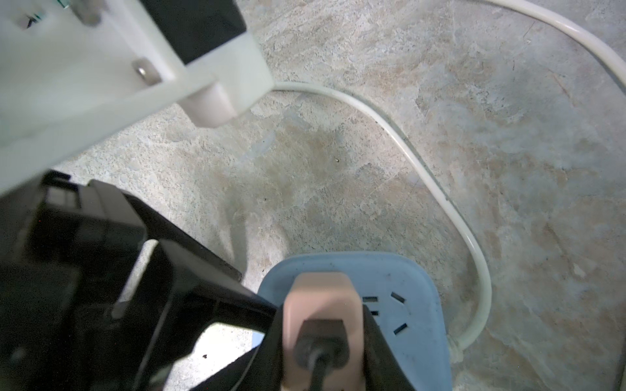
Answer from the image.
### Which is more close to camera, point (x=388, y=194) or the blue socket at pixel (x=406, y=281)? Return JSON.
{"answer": "blue socket at pixel (x=406, y=281)"}

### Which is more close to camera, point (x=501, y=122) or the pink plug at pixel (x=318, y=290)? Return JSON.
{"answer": "pink plug at pixel (x=318, y=290)"}

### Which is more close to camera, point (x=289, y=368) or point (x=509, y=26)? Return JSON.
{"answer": "point (x=289, y=368)"}

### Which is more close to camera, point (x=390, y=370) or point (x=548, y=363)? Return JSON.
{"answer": "point (x=390, y=370)"}

